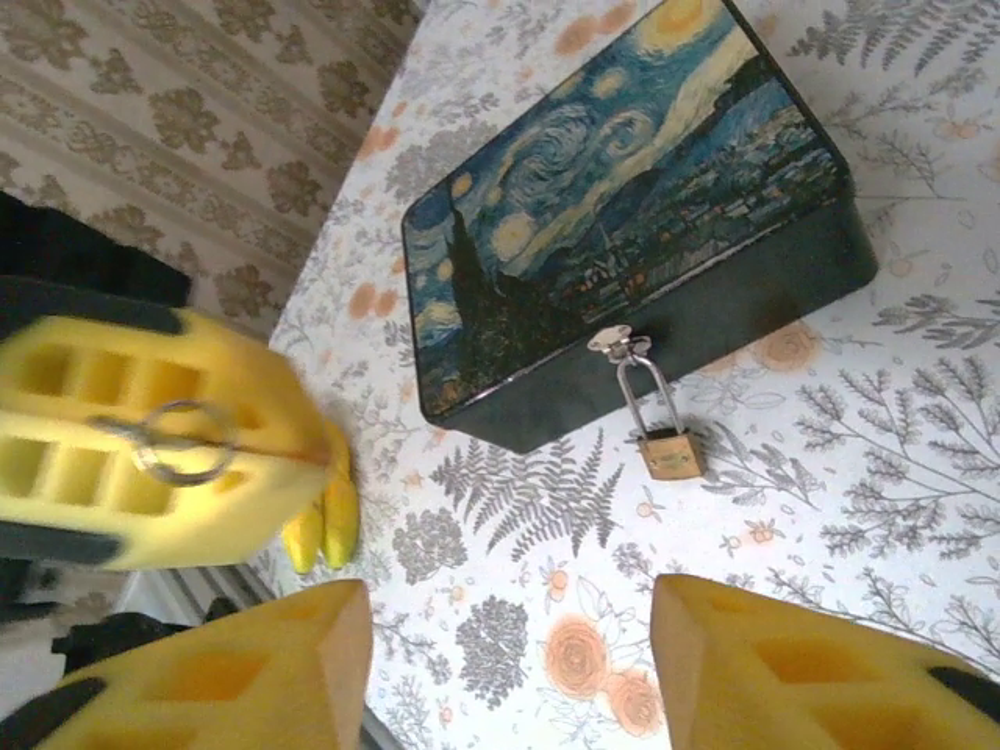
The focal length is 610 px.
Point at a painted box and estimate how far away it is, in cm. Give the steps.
Pixel: (625, 189)
Edges: (411, 319), (815, 117)
Apparent span = sqrt((815 - 411)^2 + (319 - 117)^2) = 452 px
True span ≈ 24.3 cm
Distance from the camera = focal length * true span / apparent span = 610 * 24.3 / 452 = 32.8 cm
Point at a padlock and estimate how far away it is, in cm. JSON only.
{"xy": [667, 452], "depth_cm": 32.1}
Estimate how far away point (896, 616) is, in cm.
25.4
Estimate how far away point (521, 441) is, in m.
0.388
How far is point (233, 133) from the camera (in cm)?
69.2
